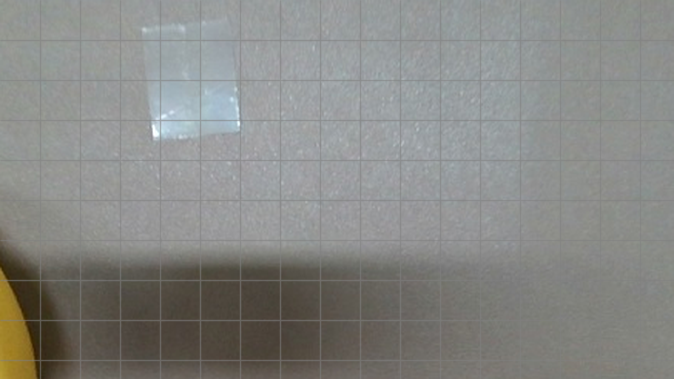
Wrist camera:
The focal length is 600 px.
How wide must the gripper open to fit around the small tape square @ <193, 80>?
It measures about 2.3 cm.
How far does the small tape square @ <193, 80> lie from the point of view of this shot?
It's roughly 15.7 cm from the lens.
